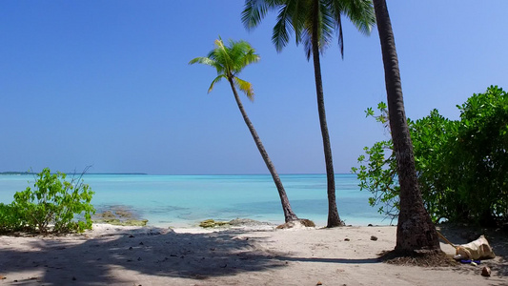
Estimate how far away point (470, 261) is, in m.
5.75
